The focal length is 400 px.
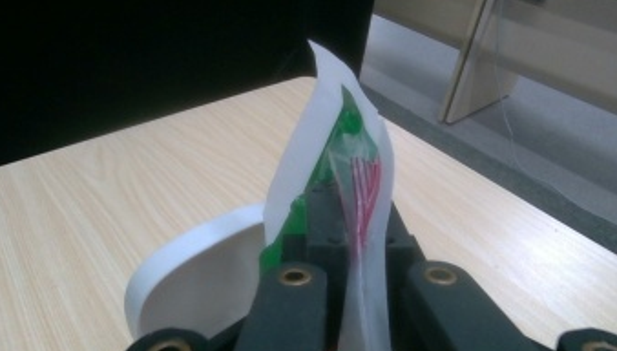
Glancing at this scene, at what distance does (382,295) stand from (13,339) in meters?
0.319

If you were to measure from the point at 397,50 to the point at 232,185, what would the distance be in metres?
2.315

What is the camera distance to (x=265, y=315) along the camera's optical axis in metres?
0.061

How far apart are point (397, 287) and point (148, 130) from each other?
1.542ft

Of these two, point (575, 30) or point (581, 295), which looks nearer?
point (581, 295)

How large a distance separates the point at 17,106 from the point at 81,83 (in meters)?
0.107

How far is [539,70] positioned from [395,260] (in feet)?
5.557

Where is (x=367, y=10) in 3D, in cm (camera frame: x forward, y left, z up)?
(120.2, -17.8, 49.6)

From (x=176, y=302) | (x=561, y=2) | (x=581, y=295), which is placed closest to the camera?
(x=176, y=302)

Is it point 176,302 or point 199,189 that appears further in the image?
point 199,189

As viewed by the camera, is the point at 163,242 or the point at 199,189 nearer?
the point at 163,242

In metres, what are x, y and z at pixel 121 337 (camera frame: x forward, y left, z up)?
(0.288, 0.138, -0.119)

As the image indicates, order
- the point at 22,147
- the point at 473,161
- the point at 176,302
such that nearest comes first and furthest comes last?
1. the point at 176,302
2. the point at 22,147
3. the point at 473,161

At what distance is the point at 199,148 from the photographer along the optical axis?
0.471 metres

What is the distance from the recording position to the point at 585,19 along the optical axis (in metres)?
1.316

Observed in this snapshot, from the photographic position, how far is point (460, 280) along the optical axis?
0.227ft

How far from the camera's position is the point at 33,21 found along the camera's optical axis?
616 millimetres

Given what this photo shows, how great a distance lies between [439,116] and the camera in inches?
74.01

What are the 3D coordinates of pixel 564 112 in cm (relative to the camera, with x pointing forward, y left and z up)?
(206.9, -133.6, 32.7)

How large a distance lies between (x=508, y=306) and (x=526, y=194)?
1.373 meters

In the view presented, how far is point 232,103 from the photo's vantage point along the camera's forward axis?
21.98 inches

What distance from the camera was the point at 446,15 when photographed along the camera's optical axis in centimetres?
164.3

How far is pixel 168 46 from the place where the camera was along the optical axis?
31.28 inches
